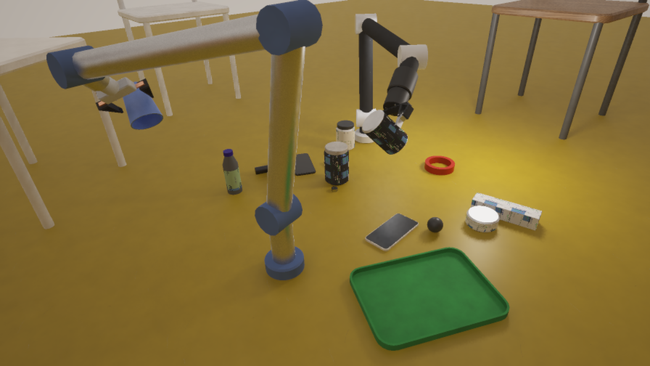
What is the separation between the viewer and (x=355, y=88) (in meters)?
2.16

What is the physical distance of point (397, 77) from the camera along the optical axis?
106.2 cm

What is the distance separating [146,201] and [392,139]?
0.81 meters

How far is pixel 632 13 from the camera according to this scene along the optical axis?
1381 millimetres

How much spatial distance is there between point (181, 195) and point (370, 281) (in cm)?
70.5

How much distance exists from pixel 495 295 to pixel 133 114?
100.2 centimetres

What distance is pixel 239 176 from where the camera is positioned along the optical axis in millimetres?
1227

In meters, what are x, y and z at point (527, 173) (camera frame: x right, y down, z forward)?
(0.688, -0.031, 1.294)

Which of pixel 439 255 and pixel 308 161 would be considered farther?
pixel 308 161

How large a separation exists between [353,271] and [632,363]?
1.810 ft

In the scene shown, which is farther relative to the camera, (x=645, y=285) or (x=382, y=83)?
(x=382, y=83)

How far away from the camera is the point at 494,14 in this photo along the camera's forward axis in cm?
155.5

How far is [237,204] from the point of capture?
1.19 m

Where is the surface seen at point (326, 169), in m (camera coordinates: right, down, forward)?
(0.004, -0.044, 1.257)

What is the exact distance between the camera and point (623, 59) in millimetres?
1578

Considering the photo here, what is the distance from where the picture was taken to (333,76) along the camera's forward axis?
2.40m

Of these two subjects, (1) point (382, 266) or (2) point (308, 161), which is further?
(2) point (308, 161)
